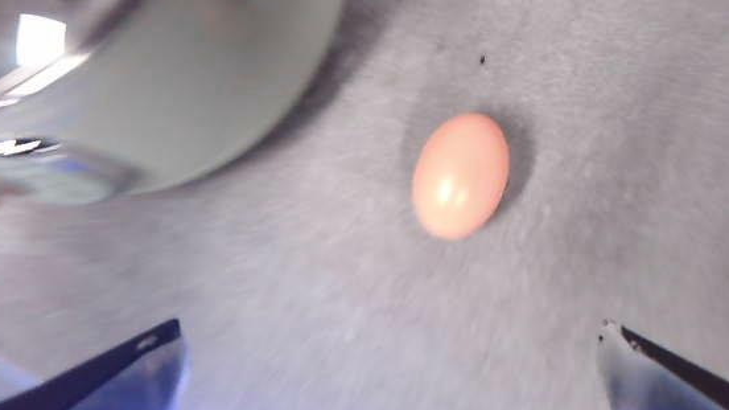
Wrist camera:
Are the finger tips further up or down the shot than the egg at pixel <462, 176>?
down
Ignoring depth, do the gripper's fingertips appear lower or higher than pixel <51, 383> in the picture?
higher
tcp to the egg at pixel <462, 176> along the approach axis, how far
14.2 centimeters
